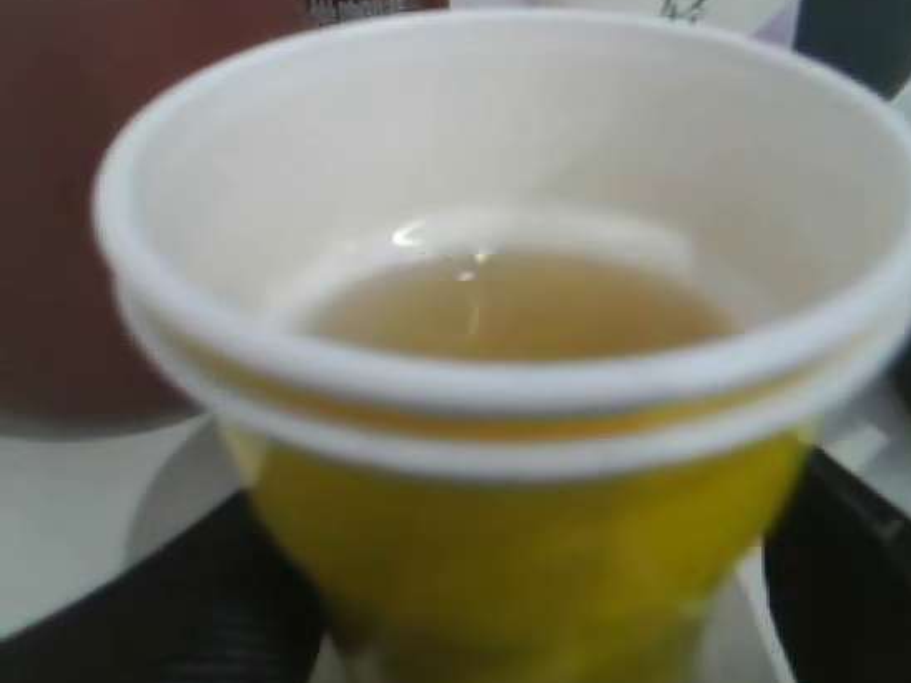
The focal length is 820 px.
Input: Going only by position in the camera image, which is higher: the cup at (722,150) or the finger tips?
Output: the cup at (722,150)
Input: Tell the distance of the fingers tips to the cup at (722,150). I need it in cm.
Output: 5.9 centimeters
